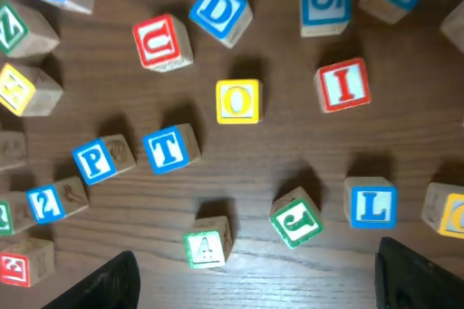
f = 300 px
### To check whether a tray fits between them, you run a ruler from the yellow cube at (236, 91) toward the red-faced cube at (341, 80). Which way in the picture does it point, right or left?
right

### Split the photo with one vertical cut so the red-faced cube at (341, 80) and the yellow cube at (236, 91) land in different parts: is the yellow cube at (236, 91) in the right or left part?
left

